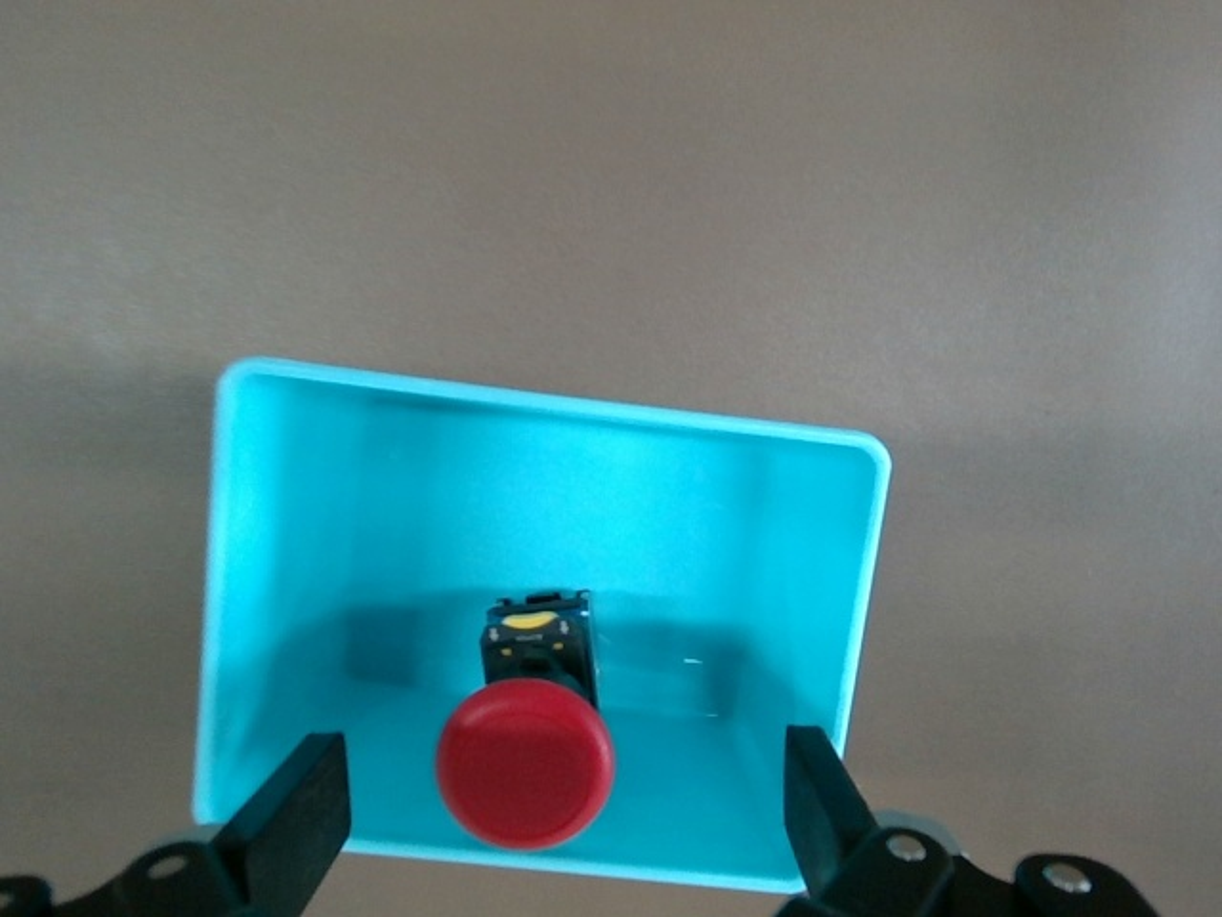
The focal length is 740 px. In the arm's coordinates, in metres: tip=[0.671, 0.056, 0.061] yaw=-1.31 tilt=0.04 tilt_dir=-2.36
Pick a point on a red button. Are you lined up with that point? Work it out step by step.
Red button: pixel (524, 749)
Spot straight below the gripper: (570, 746)
Error right in the picture ≈ -0.009 m
Error up in the picture ≈ 0.005 m
Picture right, in the arm's axes = (cos(yaw), sin(yaw)) = (cos(-1.31), sin(-1.31)) = (0.258, -0.966)
Picture up, in the arm's axes = (-sin(yaw), cos(yaw)) = (0.966, 0.258)
Move = error right × picture right + error up × picture up = -0.009 × (0.258, -0.966) + 0.005 × (0.966, 0.258) = (0.003, 0.010) m
Goal = tip + move = (0.671, 0.056) + (0.003, 0.010) = (0.674, 0.066) m
Distance to move = √(0.003² + 0.010²) = 0.010 m
Lined up (within 0.02 m)? 0.010 < 0.02, so yes
